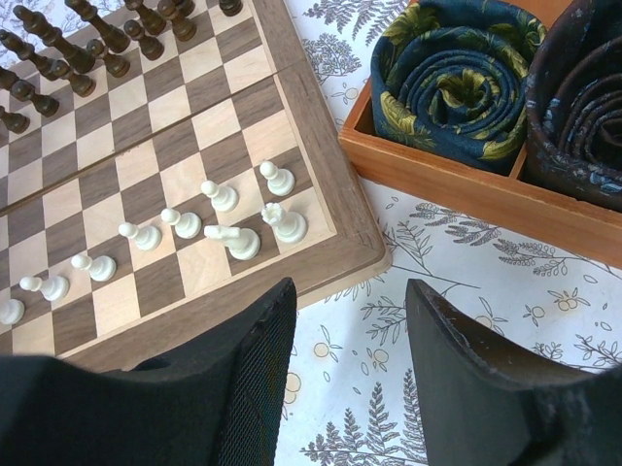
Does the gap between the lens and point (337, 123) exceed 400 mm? no
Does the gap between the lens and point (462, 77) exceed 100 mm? yes
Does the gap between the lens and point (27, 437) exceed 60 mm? no
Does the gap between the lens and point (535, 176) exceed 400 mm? no
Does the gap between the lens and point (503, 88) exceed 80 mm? yes
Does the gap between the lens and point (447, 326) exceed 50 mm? yes
